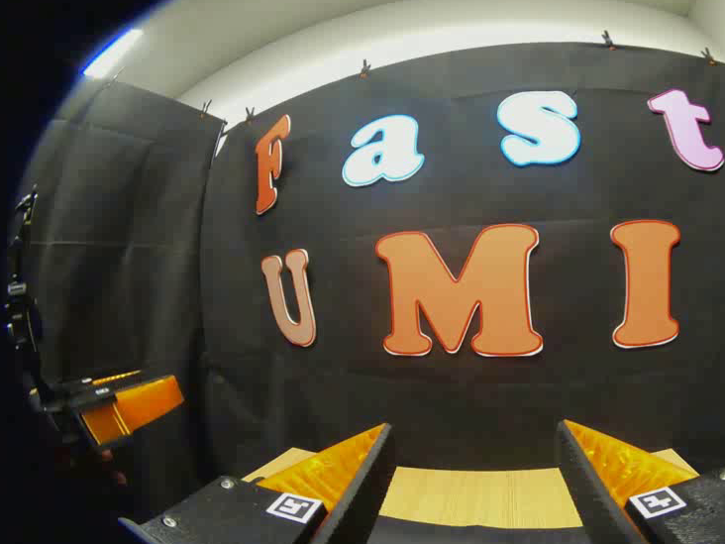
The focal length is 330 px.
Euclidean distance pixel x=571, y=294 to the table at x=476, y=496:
22.6 in
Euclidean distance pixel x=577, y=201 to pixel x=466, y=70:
20.0 in
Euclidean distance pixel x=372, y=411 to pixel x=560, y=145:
33.2 in
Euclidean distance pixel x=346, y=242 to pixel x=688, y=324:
32.8 in
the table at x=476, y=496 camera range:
20.8 in
